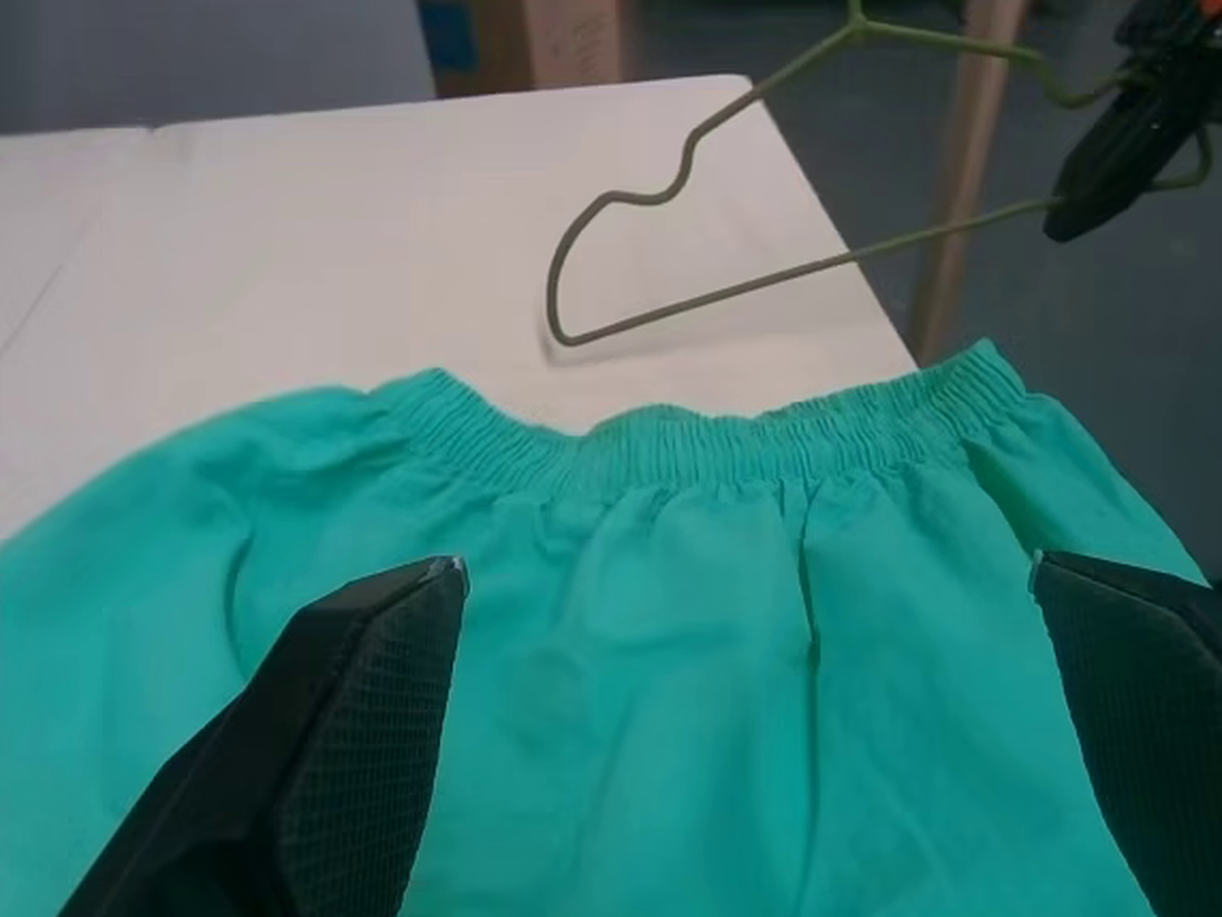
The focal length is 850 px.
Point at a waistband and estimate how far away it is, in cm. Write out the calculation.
Location: (904, 420)
Opposite edges: (413, 439), (1010, 409)
Size in the image = √((1010 - 413)² + (439 - 409)²) = 598 px
Physical size ≈ 19.3 cm
Distance from the camera = focal length × physical size / size in the image = 850 × 19.3 / 598 = 27.4 cm
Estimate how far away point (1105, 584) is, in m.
0.090
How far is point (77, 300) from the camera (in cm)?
39.5
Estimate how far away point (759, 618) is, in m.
0.221
